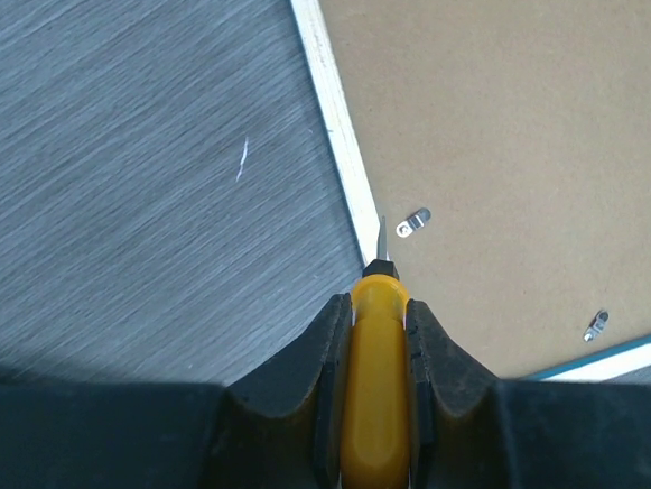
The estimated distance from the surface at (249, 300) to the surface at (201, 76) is five inches.
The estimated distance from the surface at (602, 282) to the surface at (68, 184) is thirteen inches.
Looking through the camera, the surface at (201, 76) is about eleven inches away.
